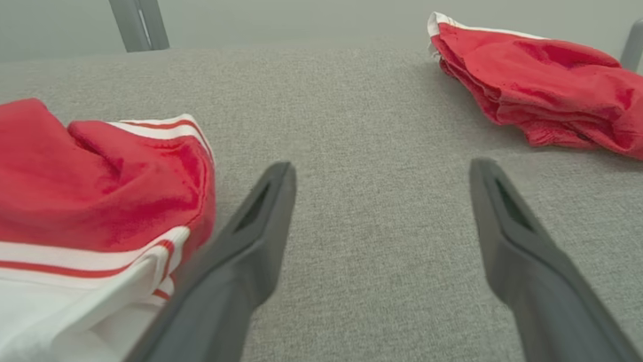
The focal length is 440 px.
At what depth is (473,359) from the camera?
19.5 cm

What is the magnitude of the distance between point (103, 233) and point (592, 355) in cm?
17.9

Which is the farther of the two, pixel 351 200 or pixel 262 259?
pixel 351 200

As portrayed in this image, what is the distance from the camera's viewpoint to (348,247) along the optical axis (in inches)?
9.47

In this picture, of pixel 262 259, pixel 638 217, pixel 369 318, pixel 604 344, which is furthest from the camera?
pixel 638 217

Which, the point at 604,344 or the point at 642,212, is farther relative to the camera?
the point at 642,212

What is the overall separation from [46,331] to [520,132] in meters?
0.29

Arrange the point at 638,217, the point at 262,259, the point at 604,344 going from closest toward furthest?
the point at 604,344 → the point at 262,259 → the point at 638,217

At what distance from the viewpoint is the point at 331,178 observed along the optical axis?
0.28 meters

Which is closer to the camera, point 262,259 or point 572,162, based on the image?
point 262,259

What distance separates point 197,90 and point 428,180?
21.3cm

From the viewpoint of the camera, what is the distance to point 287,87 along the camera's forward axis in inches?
14.69

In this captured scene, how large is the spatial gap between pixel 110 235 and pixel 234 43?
66.6 cm

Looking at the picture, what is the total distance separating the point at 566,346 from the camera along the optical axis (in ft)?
0.21

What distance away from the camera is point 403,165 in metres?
0.29

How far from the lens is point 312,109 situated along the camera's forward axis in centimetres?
34.2

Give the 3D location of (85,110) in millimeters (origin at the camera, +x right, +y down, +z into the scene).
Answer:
(-182, -55, 354)

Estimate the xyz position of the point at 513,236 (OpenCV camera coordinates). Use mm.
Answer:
(37, 11, 82)

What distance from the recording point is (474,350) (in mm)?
198

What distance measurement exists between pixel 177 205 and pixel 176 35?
669mm

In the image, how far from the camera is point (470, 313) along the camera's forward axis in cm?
20.9

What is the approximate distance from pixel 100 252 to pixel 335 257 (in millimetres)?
108

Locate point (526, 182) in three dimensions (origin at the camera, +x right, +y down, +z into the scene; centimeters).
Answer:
(13.1, 0.1, 27.1)
